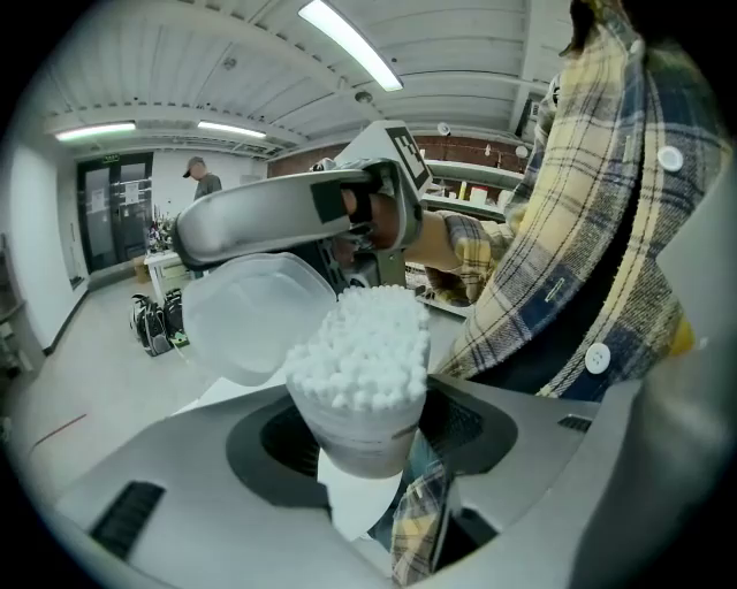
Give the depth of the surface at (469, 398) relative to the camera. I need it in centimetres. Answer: 6.2
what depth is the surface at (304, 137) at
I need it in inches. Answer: 120.4
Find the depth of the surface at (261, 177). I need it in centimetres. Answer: 402.6
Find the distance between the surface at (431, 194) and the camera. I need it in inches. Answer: 75.8
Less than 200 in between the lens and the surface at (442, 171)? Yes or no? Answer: yes
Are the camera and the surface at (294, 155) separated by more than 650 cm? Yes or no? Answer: no
